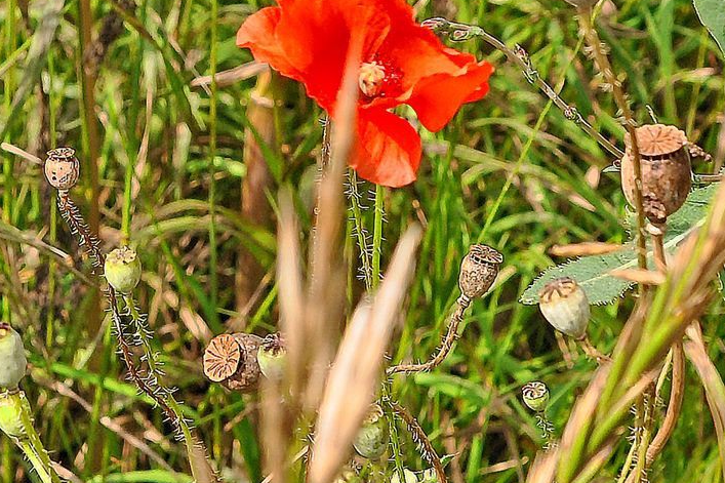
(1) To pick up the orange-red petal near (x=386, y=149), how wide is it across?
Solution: 16 mm
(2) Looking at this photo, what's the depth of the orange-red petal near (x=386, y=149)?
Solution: 363 mm
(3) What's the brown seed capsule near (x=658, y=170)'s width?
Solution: 13 mm
